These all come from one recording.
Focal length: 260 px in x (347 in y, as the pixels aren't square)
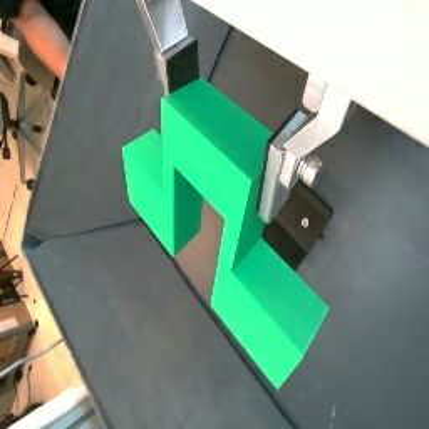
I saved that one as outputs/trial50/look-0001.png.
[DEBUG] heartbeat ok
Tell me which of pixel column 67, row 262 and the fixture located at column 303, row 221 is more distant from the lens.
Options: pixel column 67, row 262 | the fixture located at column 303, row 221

pixel column 67, row 262

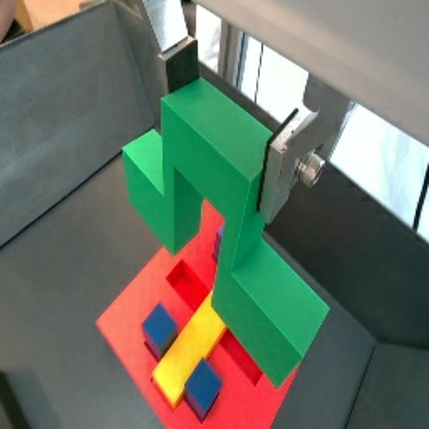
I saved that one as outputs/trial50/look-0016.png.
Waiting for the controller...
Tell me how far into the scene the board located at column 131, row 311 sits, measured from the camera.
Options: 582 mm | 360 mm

360 mm

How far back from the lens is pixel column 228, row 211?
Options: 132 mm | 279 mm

132 mm

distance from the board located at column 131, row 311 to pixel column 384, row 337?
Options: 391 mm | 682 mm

391 mm

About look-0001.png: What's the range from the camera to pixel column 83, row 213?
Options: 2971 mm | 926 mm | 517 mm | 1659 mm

517 mm

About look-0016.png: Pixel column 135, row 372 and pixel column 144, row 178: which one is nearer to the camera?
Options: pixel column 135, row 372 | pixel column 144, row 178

pixel column 144, row 178

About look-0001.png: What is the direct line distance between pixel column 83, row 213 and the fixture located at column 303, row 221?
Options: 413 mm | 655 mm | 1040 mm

413 mm

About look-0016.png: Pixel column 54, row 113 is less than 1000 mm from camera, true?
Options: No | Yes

Yes

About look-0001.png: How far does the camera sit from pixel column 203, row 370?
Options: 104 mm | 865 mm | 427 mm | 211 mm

427 mm

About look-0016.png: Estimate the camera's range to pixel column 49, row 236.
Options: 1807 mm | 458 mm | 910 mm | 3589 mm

458 mm

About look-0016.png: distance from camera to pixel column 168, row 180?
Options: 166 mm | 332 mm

166 mm

